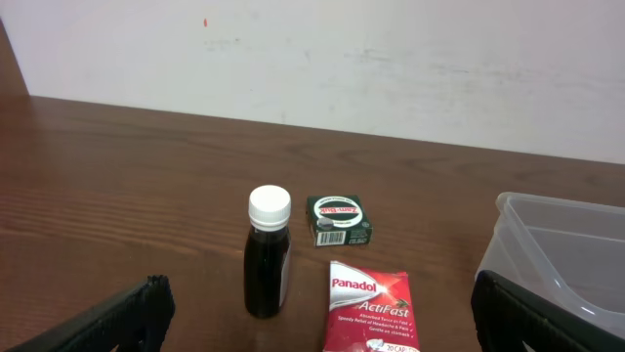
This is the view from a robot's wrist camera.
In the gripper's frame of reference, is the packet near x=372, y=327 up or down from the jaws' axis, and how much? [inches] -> The TCP, moving up or down in the tool frame to center on the packet near x=372, y=327, needs to go 5.1 inches down.
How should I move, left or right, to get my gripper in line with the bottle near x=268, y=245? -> Should be left.
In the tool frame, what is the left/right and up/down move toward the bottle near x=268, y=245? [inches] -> It's 1.3 inches left and 2.9 inches down in the gripper's frame.
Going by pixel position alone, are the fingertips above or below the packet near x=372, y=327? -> The fingertips appear above the packet near x=372, y=327 in the camera image.
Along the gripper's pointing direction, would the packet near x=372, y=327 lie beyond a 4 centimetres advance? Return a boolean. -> True
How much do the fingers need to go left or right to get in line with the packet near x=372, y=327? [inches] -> Probably 1.7 inches right.
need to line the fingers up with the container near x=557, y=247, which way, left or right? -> Pretty sure it's right.
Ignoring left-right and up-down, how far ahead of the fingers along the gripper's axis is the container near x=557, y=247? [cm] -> Approximately 17.9 centimetres.
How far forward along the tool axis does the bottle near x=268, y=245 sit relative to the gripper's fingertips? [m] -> 0.112 metres from the fingertips.
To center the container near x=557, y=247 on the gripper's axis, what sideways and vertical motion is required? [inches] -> You'd move 9.5 inches right and 5.1 inches down.
